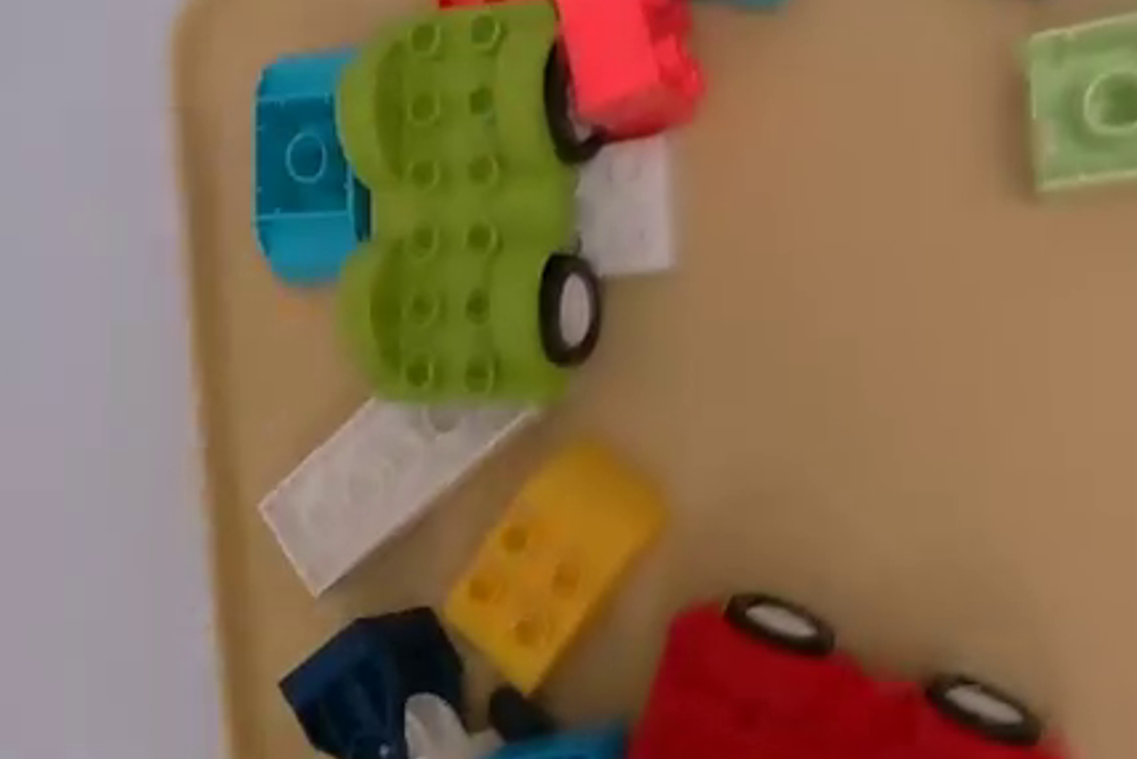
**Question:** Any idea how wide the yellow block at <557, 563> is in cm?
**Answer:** 3.4 cm

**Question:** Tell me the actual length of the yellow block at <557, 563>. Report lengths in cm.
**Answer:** 6.1 cm

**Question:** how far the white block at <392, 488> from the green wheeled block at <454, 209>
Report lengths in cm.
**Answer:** 7.6 cm

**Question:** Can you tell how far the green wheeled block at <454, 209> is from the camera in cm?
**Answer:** 25.2 cm

